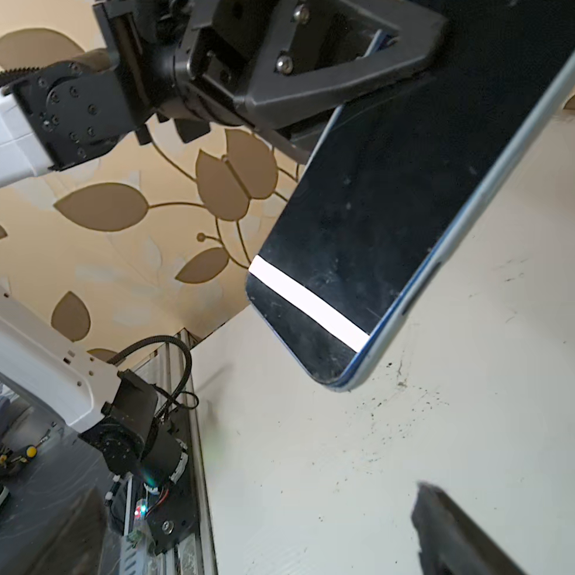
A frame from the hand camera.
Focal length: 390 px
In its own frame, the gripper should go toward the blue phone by 6.2 cm to the right and 6.6 cm up.
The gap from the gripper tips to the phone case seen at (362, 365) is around 7.5 cm.
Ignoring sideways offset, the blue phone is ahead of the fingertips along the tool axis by 9.2 cm.
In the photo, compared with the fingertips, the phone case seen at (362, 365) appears higher.
